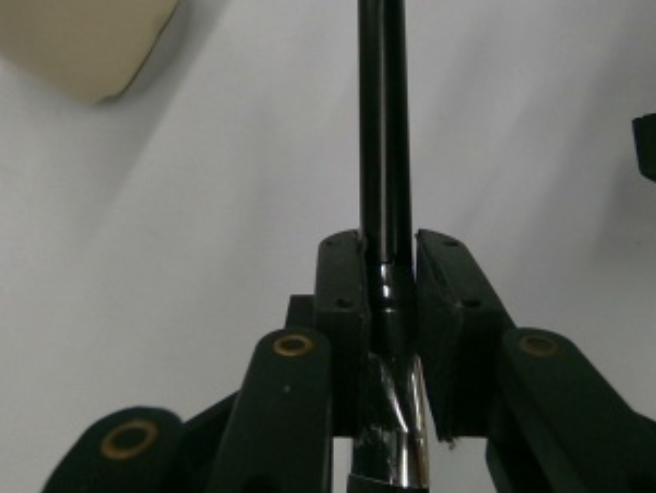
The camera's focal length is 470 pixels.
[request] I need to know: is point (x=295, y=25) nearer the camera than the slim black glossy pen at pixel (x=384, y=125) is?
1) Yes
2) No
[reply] 2
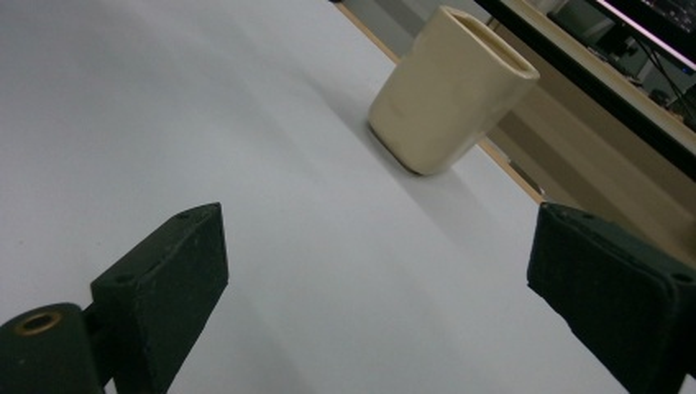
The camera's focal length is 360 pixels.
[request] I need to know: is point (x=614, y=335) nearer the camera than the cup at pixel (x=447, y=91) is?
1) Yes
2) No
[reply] 1
